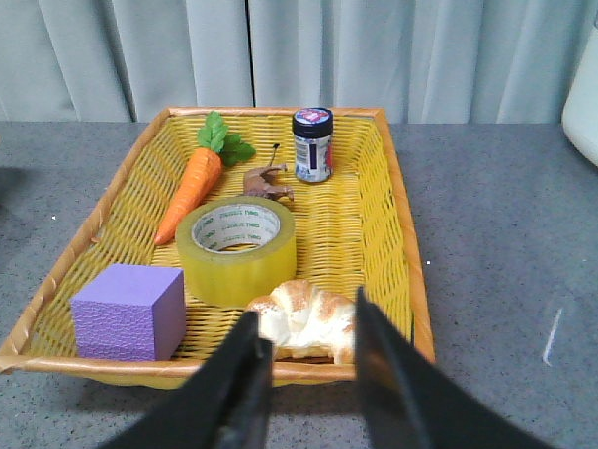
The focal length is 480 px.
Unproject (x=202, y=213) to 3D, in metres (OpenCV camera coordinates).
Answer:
(-0.094, -0.011, 0.472)

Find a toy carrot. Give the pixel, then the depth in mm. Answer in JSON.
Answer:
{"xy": [194, 187], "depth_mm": 542}

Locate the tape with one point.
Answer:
[235,249]

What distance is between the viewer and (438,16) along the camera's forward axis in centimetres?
64.1

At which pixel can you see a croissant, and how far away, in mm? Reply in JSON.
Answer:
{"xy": [302, 320], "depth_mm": 360}

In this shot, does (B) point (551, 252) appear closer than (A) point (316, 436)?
No

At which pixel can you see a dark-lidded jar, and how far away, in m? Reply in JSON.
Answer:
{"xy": [312, 144], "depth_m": 0.555}

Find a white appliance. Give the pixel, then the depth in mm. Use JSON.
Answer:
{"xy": [596, 93], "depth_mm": 578}

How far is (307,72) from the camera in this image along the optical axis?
0.700 meters

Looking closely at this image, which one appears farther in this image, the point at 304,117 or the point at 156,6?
the point at 156,6

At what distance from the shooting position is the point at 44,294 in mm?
366

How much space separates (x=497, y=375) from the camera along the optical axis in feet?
1.243

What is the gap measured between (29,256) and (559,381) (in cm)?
51.0

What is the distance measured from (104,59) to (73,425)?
527mm

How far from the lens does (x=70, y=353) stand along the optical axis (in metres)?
0.355

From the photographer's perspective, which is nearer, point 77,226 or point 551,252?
point 551,252

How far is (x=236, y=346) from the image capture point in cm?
9.4

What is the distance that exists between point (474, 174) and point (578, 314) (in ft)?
0.801

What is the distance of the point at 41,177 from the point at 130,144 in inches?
5.07

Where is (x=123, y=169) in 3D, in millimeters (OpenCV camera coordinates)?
(-185, -58, 513)

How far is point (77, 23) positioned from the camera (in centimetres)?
66.7

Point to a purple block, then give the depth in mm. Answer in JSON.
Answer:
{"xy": [127, 311], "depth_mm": 336}

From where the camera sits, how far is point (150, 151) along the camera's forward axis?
0.547 metres
